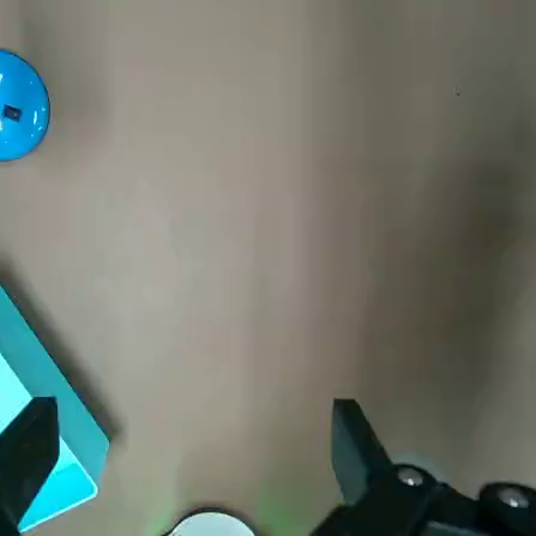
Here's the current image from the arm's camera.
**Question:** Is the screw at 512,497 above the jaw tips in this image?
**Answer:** no

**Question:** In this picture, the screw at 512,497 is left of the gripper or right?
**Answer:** right

